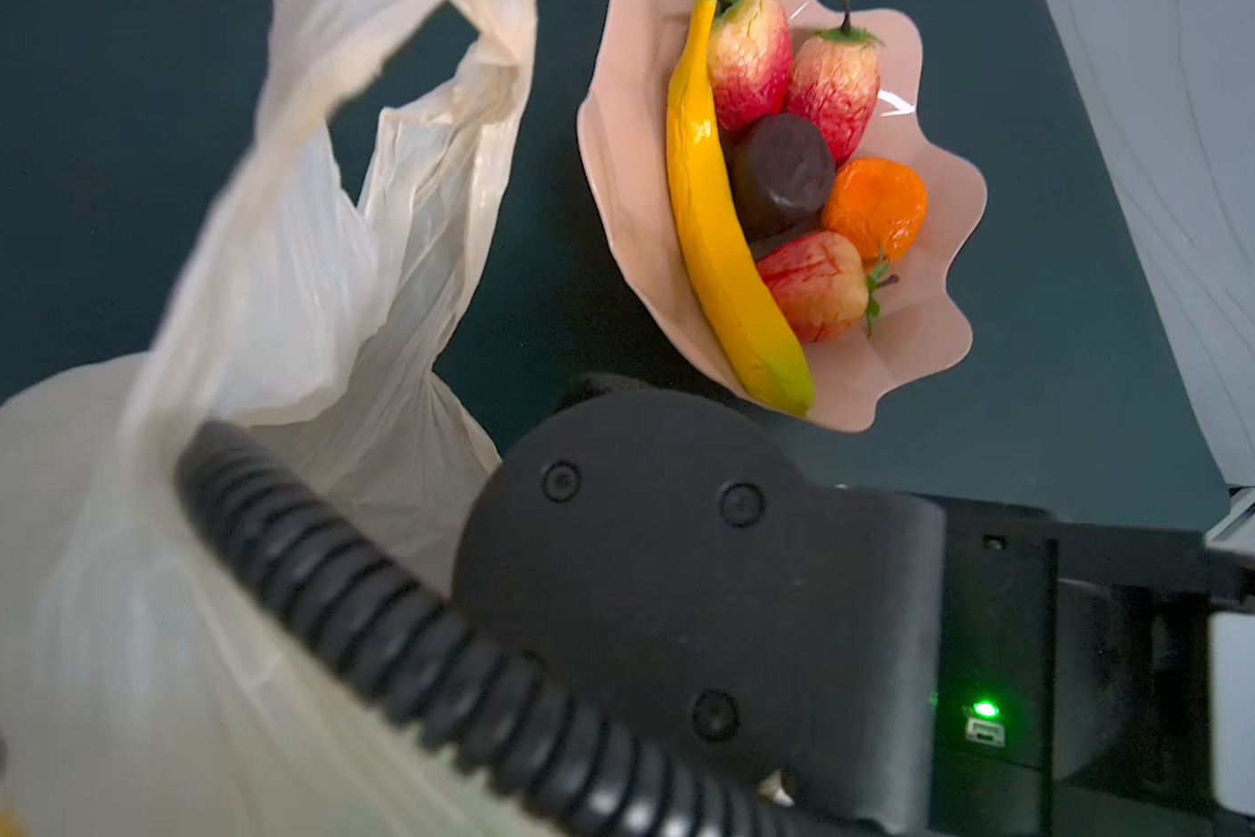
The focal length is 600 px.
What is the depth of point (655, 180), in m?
0.31
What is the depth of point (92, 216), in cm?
24.1
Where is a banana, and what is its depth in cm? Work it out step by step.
Location: (760, 343)
Edge pixels: (682, 54), (769, 405)
Size in pixels = sqrt((769 - 682)^2 + (405 - 54)^2) = 362 px
Actual size: about 17.4 cm
Depth = focal length * actual size / size in pixels = 600 * 17.4 / 362 = 28.8 cm
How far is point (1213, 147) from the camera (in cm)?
49.7
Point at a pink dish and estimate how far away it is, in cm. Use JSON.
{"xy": [916, 343], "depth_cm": 33.2}
